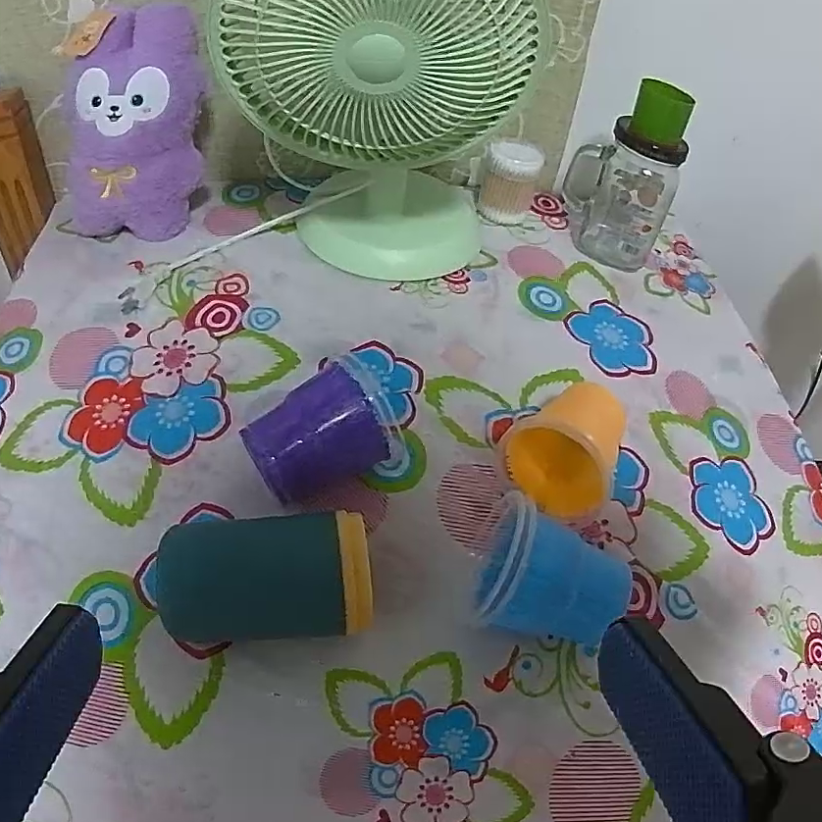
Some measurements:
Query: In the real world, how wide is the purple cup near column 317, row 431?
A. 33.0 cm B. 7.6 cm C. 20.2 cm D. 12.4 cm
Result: B. 7.6 cm
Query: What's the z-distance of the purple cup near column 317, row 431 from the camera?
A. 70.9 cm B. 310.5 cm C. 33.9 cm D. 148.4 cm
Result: C. 33.9 cm
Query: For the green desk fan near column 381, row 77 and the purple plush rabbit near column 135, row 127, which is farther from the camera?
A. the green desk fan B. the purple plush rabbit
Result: B. the purple plush rabbit
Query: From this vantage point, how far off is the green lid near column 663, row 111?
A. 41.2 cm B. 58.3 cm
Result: A. 41.2 cm
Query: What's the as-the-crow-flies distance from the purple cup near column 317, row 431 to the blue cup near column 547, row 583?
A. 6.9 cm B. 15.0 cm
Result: B. 15.0 cm
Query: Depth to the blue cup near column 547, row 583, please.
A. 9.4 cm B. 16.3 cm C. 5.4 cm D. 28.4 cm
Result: D. 28.4 cm
